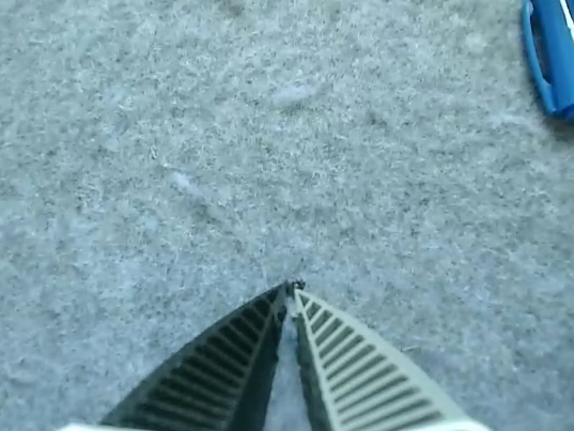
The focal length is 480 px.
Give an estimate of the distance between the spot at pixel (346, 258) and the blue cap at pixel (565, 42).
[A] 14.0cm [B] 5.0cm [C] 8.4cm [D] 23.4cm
C
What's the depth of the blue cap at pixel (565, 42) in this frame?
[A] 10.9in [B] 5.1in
B
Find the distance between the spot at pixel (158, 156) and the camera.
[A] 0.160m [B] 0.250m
A
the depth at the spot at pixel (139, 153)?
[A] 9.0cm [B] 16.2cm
B
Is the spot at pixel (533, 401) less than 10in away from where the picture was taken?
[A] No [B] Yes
B
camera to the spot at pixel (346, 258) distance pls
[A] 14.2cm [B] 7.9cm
A
